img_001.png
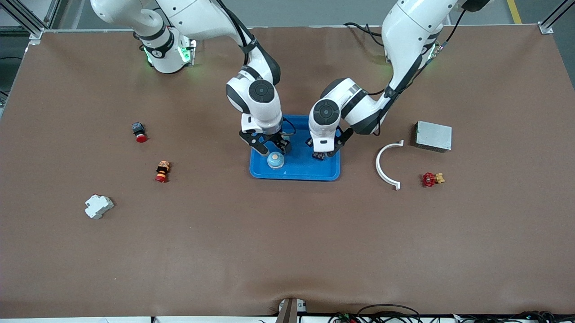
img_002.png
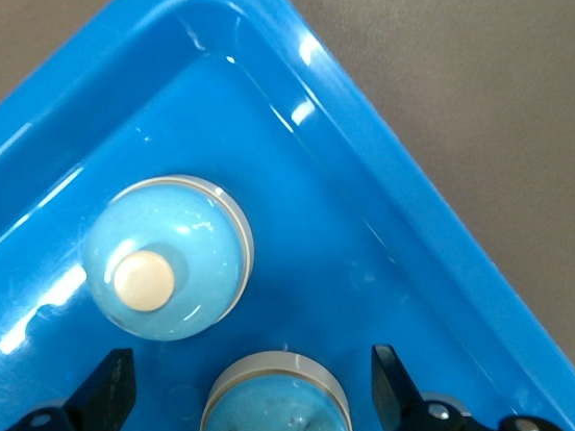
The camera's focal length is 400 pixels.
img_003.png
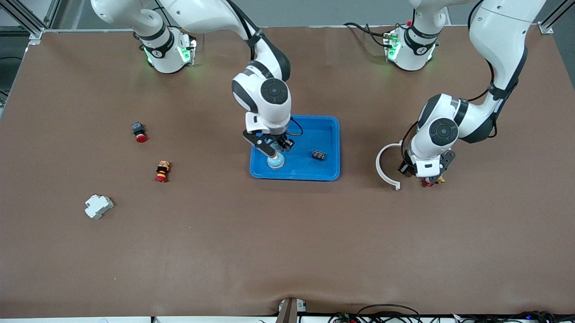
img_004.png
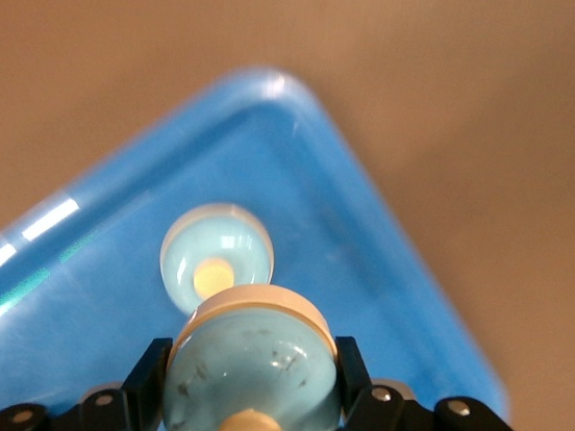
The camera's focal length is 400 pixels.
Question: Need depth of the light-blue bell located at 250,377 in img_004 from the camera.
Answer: 4.6 inches.

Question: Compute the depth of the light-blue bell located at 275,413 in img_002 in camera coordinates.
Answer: 5.9 inches.

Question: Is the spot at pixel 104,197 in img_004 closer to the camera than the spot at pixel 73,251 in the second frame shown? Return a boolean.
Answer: False

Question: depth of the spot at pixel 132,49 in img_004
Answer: 8.7 inches.

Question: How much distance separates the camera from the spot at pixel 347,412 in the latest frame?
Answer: 4.9 inches.

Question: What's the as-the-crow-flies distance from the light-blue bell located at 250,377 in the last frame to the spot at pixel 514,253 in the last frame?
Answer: 8.3 inches.

